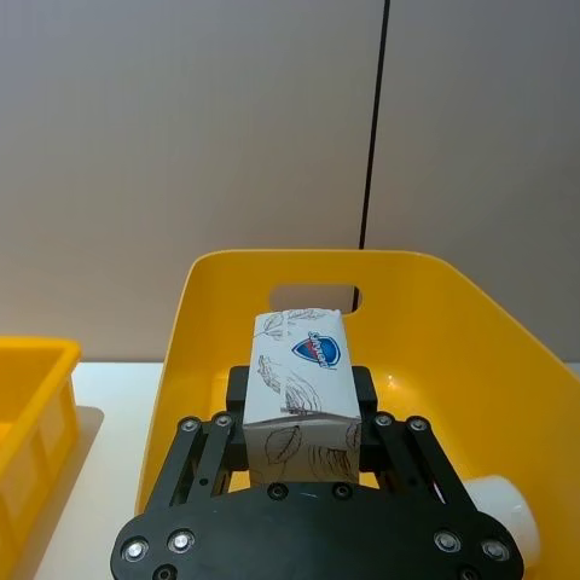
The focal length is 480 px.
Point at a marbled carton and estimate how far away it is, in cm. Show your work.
Pixel: (301, 384)
Edges: (245, 396), (355, 394)
Size in pixels = √((355 − 245)² + (396 − 394)²) = 110 px
True size ≈ 3.5 cm
Depth = focal length × true size / size in pixels = 480 × 3.5 / 110 = 15.3 cm
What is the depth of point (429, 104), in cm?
36.0
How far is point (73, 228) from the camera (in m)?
0.390
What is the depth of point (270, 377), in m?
0.156
